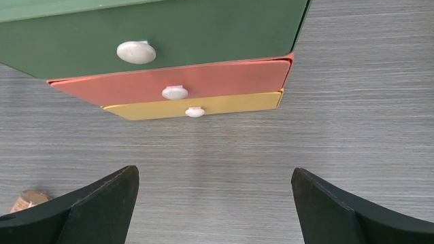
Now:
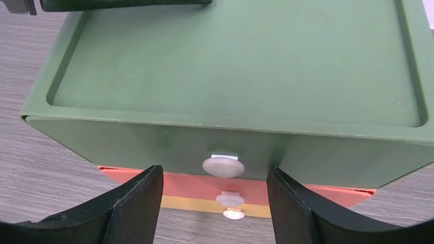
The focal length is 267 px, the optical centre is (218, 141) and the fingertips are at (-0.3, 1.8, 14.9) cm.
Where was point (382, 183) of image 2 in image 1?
[290, 44]
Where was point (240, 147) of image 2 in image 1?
[139, 26]
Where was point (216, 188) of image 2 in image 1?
[159, 84]
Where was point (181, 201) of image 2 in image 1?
[145, 108]
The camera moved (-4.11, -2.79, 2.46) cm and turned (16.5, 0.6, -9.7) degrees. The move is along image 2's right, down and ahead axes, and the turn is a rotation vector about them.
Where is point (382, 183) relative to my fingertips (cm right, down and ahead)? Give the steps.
In image 1: (290, 44)
Lens distortion: small
Without the rotation = (290, 44) rotated by (-16.5, -0.6, 9.7) degrees = (291, 137)
Parallax in x = 291 − 382 = -91 px
Pixels from centre = 291 − 218 = 73 px
Depth = (focal length × move right − pixels from centre × move ahead) / parallax = (267 × (-4.11) − 73 × 2.46) / (-91) = (-1097.37 − 179.58) / (-91) = -1276.95 / (-91) = 14.0 cm
Right of the camera = (x − centre x) × depth / focal length = (382 − 218) × 14.0 / 267 = 8.6 cm
Down from the camera = (y − centre y) × depth / focal length = (183 − 141) × 14.0 / 267 = 2.2 cm
From the fingertips = (right, down, depth) − fingertips = (8.6, 2.2, 14.0) − (-0.3, 1.8, 14.9) = (8.9, 0.4, -0.9) cm
Is that point where the fingertips would close? no
